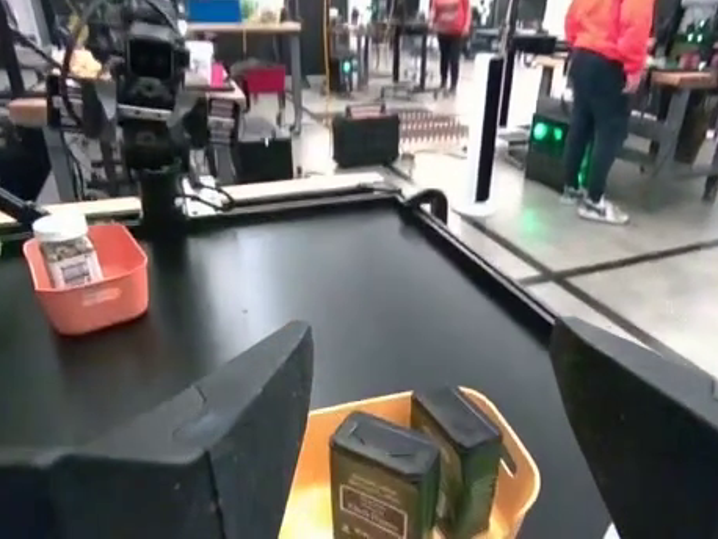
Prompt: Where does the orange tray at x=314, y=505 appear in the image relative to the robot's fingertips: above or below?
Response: below

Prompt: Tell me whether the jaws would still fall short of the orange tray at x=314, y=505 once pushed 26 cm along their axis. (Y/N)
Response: N

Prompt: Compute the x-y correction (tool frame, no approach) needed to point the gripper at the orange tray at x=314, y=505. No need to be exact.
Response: 6 cm to the left, 23 cm down

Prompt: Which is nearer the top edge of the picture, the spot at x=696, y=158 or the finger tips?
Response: the spot at x=696, y=158

